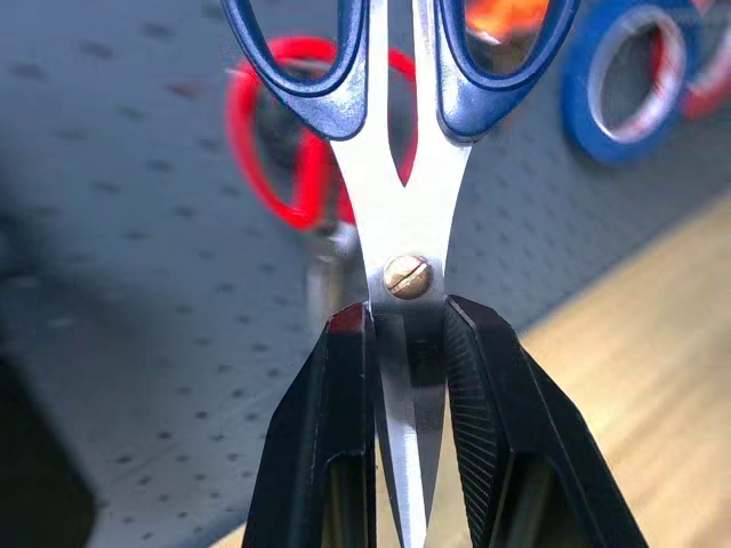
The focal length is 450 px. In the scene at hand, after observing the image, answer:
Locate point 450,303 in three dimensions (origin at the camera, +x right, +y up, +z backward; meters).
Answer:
(0.018, -0.005, -0.095)

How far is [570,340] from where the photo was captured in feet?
1.25

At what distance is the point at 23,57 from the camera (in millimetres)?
177

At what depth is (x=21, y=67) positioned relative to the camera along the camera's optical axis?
0.18 meters

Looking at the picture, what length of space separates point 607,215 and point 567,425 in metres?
0.41

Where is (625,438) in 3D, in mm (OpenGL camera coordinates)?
(178, -111, -307)

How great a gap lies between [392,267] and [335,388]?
3.2 cm

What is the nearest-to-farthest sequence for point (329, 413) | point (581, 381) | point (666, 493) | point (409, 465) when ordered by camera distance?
point (329, 413)
point (409, 465)
point (666, 493)
point (581, 381)

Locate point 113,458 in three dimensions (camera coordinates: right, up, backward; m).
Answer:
(-0.160, -0.114, -0.281)

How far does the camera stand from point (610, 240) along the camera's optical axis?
43.2 centimetres

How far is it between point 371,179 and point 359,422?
1.81 inches

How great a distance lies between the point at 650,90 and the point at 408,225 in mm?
346

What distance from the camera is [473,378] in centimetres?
7.3

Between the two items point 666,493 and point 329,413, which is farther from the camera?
point 666,493

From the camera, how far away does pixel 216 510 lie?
33.8cm

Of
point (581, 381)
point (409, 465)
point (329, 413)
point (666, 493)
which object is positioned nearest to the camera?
point (329, 413)

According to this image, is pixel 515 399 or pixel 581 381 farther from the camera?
pixel 581 381

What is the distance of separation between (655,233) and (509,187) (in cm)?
23.1

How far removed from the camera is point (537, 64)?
3.20 inches

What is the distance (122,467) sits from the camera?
28.7cm

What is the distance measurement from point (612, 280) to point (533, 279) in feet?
0.28

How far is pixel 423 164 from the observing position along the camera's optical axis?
0.09 metres

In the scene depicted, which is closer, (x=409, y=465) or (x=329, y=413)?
(x=329, y=413)
